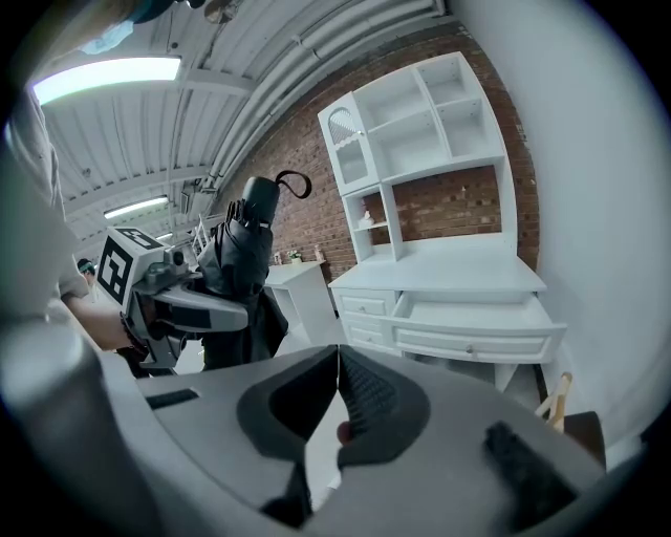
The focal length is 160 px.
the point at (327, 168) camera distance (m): 1.42
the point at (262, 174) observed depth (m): 1.98
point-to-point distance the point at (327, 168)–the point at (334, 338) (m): 1.73
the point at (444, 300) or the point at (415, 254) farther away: point at (415, 254)
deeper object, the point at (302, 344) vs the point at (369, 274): point at (302, 344)
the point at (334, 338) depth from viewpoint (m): 1.58
